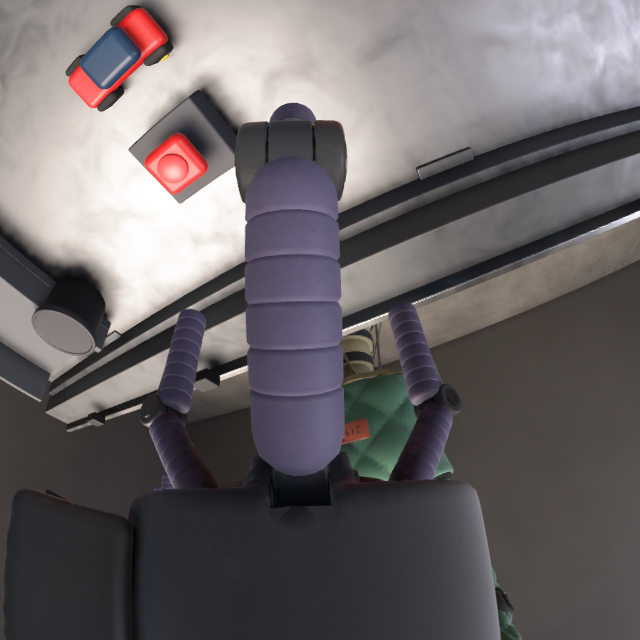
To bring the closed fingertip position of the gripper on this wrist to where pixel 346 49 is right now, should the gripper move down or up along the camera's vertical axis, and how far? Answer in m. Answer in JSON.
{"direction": "up", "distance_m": 0.222}

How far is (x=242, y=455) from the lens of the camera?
2.224m

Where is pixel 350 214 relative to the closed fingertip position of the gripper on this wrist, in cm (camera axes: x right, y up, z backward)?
(4.4, 9.8, -22.9)

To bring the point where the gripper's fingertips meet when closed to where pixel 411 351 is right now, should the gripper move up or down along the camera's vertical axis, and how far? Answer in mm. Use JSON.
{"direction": "down", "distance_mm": 35}

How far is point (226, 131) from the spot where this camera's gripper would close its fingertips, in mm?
216

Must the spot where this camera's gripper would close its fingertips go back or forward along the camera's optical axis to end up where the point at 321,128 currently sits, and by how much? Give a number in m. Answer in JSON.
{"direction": "back", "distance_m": 0.088}

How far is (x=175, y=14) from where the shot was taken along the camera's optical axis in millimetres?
179

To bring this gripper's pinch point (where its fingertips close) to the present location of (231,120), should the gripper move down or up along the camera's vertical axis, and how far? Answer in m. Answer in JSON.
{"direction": "up", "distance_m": 0.173}

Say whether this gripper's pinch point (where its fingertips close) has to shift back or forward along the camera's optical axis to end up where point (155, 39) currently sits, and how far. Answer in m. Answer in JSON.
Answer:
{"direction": "forward", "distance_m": 0.047}

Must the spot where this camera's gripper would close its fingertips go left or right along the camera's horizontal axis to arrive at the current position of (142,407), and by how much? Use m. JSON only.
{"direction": "left", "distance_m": 0.062}

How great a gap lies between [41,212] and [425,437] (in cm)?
48.6

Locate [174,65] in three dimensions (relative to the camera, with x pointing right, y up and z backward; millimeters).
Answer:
(-134, 235, -219)

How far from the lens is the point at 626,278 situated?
1457 mm

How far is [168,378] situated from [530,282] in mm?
1922

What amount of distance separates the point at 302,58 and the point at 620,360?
205.0 centimetres

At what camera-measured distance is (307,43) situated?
220mm

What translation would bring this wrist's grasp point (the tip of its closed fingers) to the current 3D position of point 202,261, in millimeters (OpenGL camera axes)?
(-145, 55, -279)

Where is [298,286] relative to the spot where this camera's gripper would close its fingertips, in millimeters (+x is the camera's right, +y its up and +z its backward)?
(7, -18, 90)

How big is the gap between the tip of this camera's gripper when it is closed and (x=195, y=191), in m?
0.217

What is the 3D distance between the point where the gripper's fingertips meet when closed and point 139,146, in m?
0.234
